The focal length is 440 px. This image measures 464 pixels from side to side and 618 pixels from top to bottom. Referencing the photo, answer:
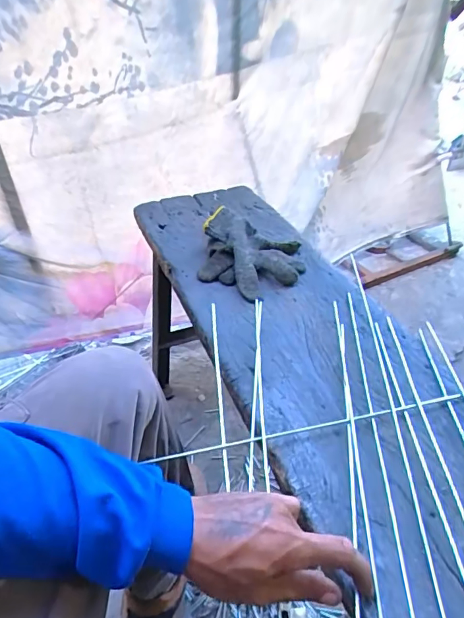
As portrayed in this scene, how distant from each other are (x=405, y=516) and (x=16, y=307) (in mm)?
931

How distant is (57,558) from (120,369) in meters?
0.15

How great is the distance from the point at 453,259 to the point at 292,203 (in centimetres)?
59.6

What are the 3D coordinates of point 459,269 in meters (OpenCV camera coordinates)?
(0.709, -0.122, 1.370)

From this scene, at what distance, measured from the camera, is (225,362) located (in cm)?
53.4

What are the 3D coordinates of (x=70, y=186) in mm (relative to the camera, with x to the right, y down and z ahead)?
(-366, -278, 1000)

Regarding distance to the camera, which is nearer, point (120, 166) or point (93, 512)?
point (93, 512)

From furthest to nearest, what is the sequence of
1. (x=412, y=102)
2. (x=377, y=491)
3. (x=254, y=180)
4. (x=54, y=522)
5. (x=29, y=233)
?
(x=412, y=102), (x=254, y=180), (x=29, y=233), (x=377, y=491), (x=54, y=522)

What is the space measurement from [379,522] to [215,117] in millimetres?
972

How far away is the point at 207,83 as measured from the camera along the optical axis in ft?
3.36

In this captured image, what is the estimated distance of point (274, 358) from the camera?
0.53 meters

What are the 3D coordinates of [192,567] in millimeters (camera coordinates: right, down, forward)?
(-28, 184, 313)

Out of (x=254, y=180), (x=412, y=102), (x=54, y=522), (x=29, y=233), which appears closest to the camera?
(x=54, y=522)

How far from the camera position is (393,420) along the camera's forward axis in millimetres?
464

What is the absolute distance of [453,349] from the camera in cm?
110.3

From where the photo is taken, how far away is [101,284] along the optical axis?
3.568ft

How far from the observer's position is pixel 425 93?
51.00 inches

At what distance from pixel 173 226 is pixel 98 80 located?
0.39m

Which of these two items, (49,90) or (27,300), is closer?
(49,90)

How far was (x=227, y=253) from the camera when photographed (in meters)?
0.67

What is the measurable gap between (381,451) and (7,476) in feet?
1.09

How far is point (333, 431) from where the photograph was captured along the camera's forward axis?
0.46 m

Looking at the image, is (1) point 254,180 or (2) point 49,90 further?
(1) point 254,180
